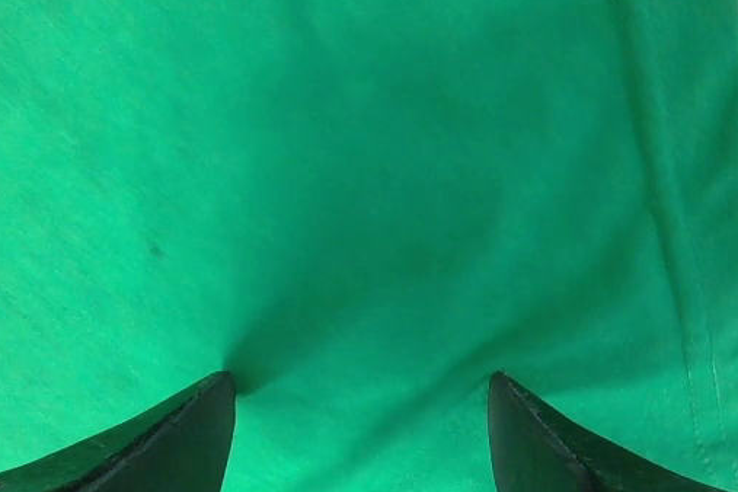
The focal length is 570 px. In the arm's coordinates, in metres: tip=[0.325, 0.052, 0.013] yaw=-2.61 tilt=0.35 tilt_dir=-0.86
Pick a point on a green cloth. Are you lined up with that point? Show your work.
Green cloth: pixel (364, 191)
Where the gripper would land: (359, 380)
Error right in the picture ≈ 0.003 m
Error up in the picture ≈ 0.052 m
Picture right, in the arm's axes = (cos(yaw), sin(yaw)) = (cos(-2.61), sin(-2.61)) = (-0.862, -0.507)
Picture up, in the arm's axes = (-sin(yaw), cos(yaw)) = (0.507, -0.862)
Move = error right * picture right + error up * picture up = 0.003 * (-0.862, -0.507) + 0.052 * (0.507, -0.862) = (0.024, -0.046) m
Goal = tip + move = (0.325, 0.052) + (0.024, -0.046) = (0.349, 0.006) m
Distance to move = sqrt(0.024^2 + (-0.046)^2) = 0.052 m
Lined up (within 0.02 m)? 0.052 >= 0.02, so no
